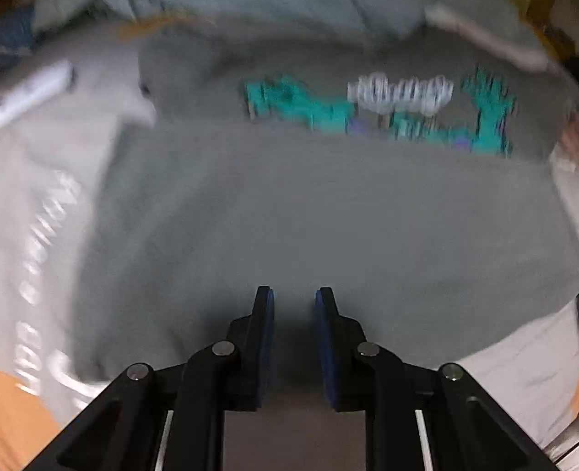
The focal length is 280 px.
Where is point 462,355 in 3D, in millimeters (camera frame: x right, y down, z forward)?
(112, 79, 146)

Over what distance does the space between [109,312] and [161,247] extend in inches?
1.91

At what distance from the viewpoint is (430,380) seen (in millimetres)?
69

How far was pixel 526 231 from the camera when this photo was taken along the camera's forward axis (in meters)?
0.21

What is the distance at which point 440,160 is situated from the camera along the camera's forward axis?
0.785ft

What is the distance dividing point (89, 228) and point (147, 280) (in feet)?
0.20

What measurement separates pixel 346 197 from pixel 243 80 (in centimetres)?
16.6

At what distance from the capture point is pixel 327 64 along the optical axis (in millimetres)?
307

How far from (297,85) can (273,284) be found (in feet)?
0.71

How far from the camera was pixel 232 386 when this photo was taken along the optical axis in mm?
70

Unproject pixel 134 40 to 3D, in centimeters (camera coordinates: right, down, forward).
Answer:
(-24.0, -29.5, 30.6)

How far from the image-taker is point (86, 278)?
128 millimetres

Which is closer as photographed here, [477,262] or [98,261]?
[98,261]

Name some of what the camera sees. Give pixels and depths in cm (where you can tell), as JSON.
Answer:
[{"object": "small grey shirt", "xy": [328, 215], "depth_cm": 18.6}, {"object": "white lamp", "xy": [21, 95]}]

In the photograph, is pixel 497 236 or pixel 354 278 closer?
pixel 354 278

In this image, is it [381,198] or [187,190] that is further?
[381,198]

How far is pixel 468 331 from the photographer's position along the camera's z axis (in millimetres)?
154

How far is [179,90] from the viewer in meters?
0.22
